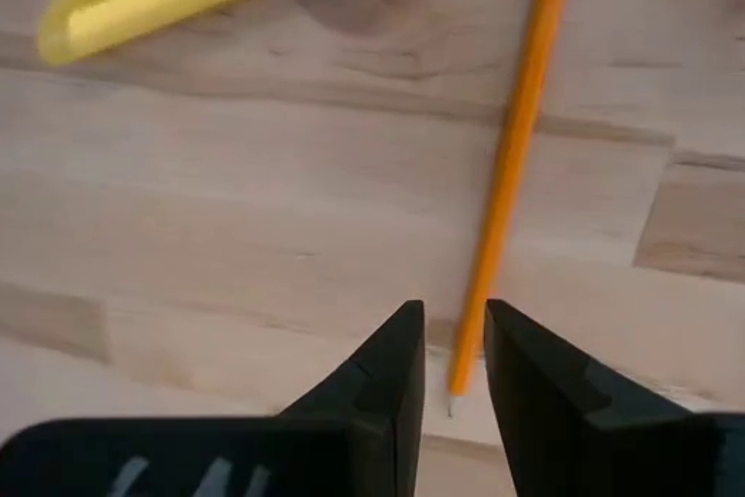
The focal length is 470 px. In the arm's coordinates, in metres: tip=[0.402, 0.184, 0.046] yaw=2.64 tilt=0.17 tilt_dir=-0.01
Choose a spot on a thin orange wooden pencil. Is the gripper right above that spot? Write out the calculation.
Thin orange wooden pencil: pixel (505, 167)
Spot straight below the gripper: (470, 231)
Gap right in the picture ≈ 0.009 m
Gap up in the picture ≈ 0.022 m
Picture right, in the arm's axes = (cos(yaw), sin(yaw)) = (cos(2.64), sin(2.64)) = (-0.877, 0.481)
Picture up, in the arm's axes = (-sin(yaw), cos(yaw)) = (-0.481, -0.877)
Move = gap right · picture right + gap up · picture up = 0.009 · (-0.877, 0.481) + 0.022 · (-0.481, -0.877) = (-0.018, -0.015) m
Target = tip + move = (0.402, 0.184) + (-0.018, -0.015) = (0.384, 0.169) m
Length of the move = √((-0.018)² + (-0.015)²) = 0.023 m
Lined up (within 0.02 m)? 0.023 ≥ 0.02, so no
